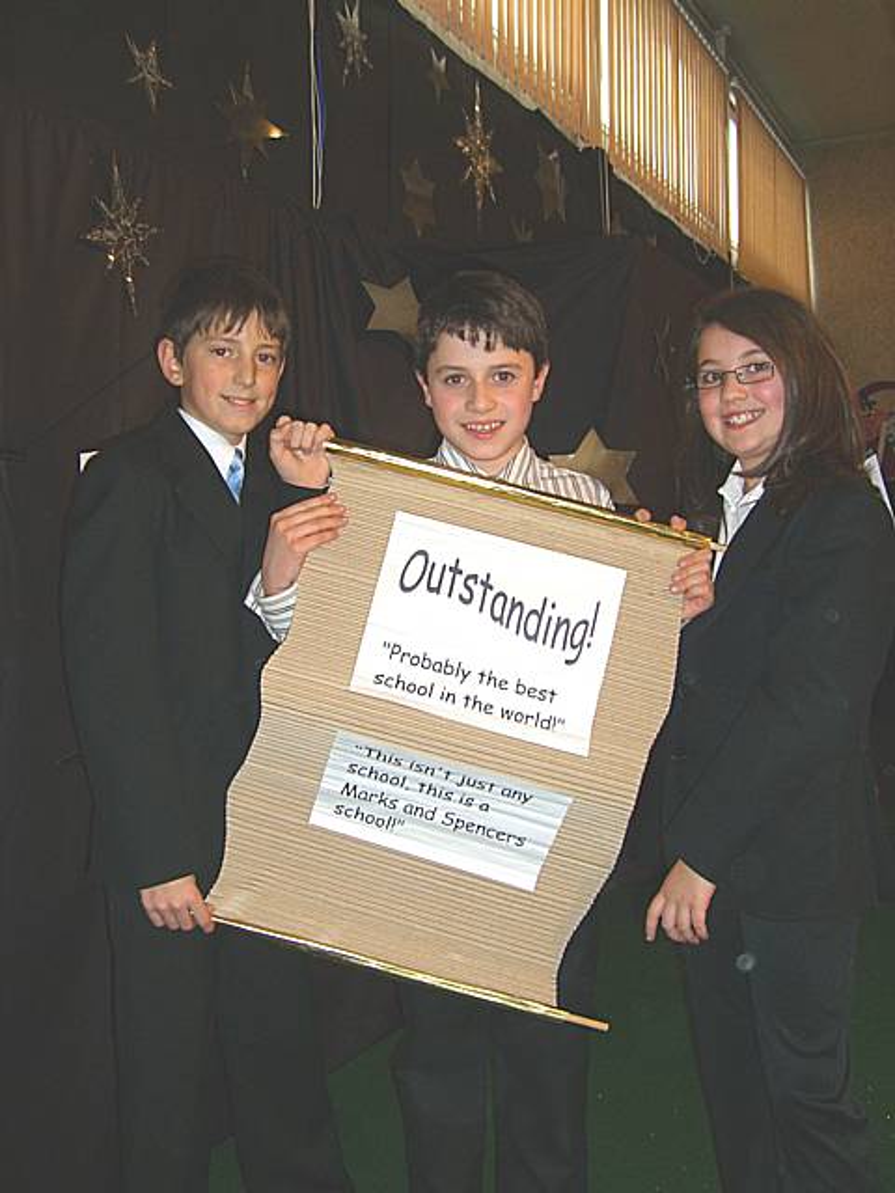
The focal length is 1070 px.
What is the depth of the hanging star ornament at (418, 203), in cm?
328.9
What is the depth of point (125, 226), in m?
2.092
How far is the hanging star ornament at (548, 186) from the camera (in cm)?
409.0
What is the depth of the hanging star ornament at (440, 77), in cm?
343.2
